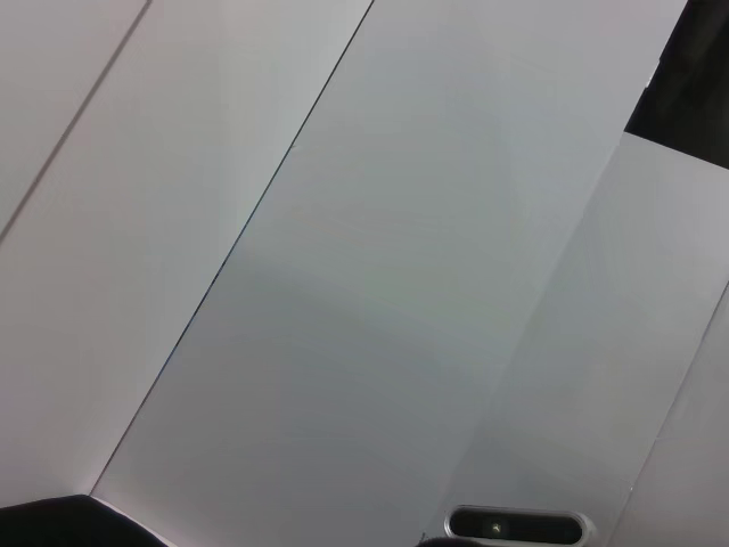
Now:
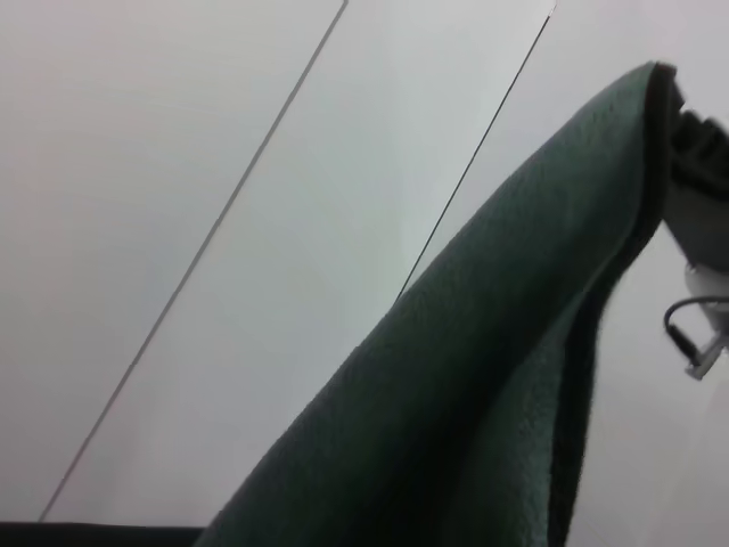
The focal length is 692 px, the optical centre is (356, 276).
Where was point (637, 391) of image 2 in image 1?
[438, 364]
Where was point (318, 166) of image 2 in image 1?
[133, 148]
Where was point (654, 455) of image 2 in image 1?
[449, 421]
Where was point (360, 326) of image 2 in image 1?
[180, 299]
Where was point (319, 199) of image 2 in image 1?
[134, 182]
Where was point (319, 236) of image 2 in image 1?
[134, 218]
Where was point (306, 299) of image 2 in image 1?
[120, 281]
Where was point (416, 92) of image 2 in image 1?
[242, 66]
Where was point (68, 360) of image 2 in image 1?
out of view
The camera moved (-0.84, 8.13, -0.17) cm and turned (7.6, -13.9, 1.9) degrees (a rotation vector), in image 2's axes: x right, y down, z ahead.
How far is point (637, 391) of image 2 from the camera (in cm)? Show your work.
Same point in image 1: (438, 364)
Lens distortion: small
Corrected for the turn = (438, 364) rotated by (-7.6, 13.9, -1.9) degrees = (627, 463)
Parallax in y = 463 − 391 = 72 px
Pixels from centre = 463 − 276 = 187 px
Depth = (focal length × move down − pixels from centre × move ahead) / parallax = (692 × 8.13 − 187 × (-0.17)) / 72 = (5625.96 − (-31.79)) / 72 = 5657.75 / 72 = 78.6 cm
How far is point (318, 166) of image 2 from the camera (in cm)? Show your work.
Same point in image 1: (133, 148)
Lens distortion: small
Corrected for the turn = (133, 148) rotated by (-7.6, 13.9, -1.9) degrees = (308, 250)
Parallax in y = 250 − 166 = 84 px
Pixels from centre = 250 − 276 = -26 px
Depth = (focal length × move down − pixels from centre × move ahead) / parallax = (692 × 8.13 − (-26) × (-0.17)) / 84 = (5625.96 − 4.42) / 84 = 5621.54 / 84 = 66.9 cm
